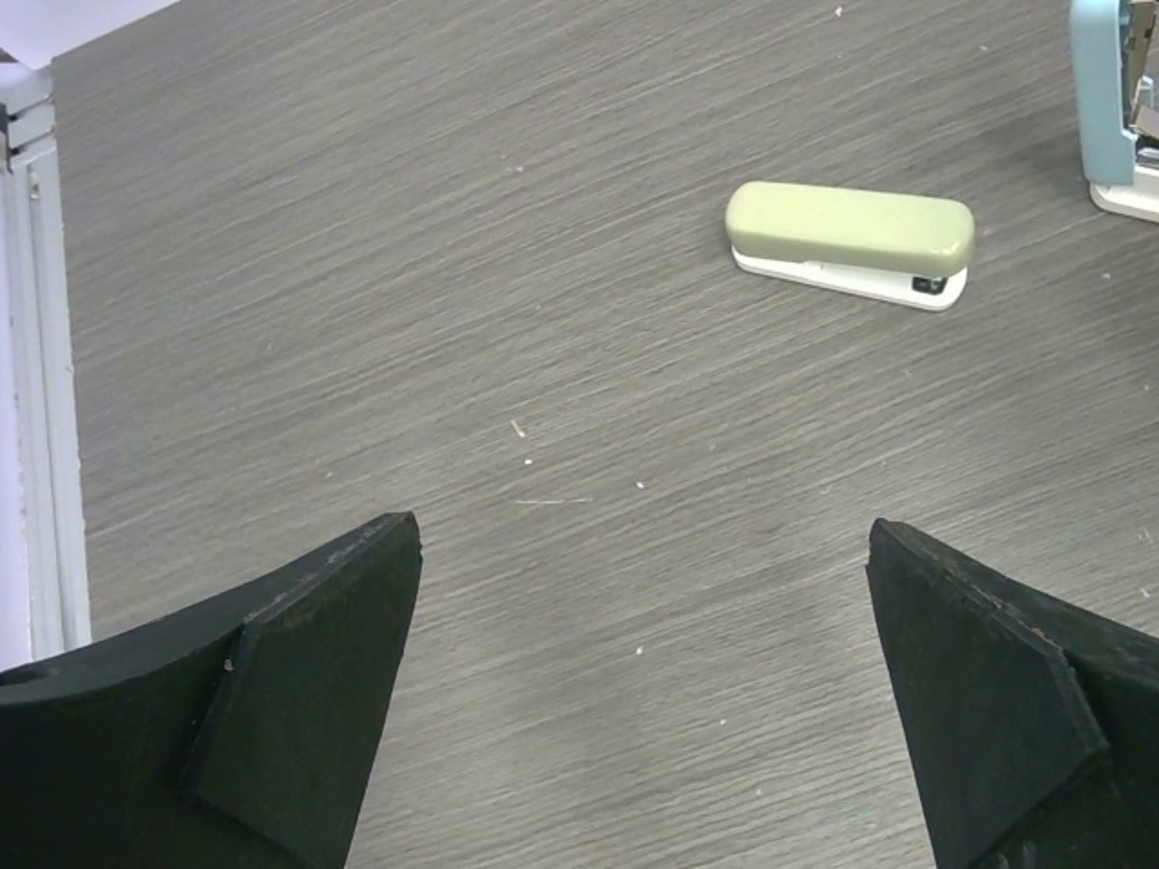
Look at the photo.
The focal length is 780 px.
What's the biggest dimension of the stapler @ column 877, row 245? (in mm) Number only.
101
Where along the depth axis is the stapler @ column 877, row 245, counting from the camera? (in mm) Number only.
316
